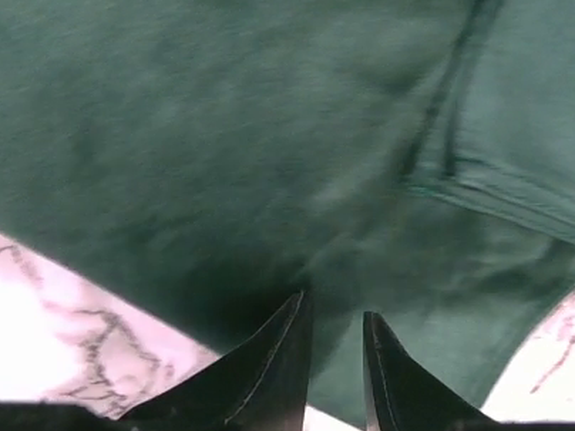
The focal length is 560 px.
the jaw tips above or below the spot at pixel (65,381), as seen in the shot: above
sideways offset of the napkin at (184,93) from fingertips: left by 3 centimetres
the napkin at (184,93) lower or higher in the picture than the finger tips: higher
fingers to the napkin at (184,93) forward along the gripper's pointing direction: 2 centimetres
